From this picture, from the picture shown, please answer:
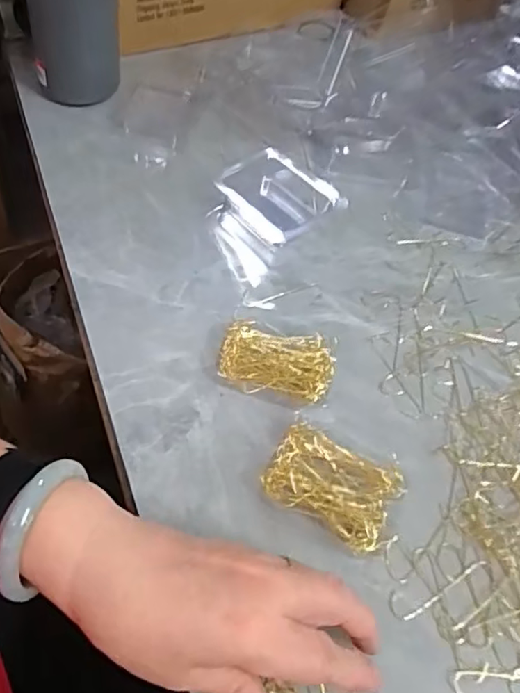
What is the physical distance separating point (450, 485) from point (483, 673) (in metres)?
0.096

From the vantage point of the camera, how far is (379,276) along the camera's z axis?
1.509 ft

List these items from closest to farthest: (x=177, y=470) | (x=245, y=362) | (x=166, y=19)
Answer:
(x=177, y=470) → (x=245, y=362) → (x=166, y=19)

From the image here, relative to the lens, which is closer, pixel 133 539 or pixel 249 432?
pixel 133 539

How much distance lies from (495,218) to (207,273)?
25.2cm

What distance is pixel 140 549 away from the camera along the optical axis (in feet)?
0.817

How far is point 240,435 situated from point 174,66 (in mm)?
432

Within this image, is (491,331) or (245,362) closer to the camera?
(245,362)

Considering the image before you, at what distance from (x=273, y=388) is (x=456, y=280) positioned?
0.611 ft

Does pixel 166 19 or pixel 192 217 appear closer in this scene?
pixel 192 217

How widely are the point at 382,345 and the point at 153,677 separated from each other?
0.261 m

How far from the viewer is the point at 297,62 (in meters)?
0.588

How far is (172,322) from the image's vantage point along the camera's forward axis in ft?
1.318

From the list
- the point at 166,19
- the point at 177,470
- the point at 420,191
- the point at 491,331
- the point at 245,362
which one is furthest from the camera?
the point at 166,19

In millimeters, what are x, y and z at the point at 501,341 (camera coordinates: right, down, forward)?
(164, -7, 442)

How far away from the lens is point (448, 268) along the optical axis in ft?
1.557

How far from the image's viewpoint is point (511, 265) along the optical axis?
490mm

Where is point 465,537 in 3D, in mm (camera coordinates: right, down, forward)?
(109, 106, 355)

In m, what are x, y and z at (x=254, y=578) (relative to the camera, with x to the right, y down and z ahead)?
(-0.006, 0.101, 0.258)

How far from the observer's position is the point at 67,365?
714 mm

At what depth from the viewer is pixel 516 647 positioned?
0.328 m

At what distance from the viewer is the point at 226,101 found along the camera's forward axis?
0.551m

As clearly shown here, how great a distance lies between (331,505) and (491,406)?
0.463ft
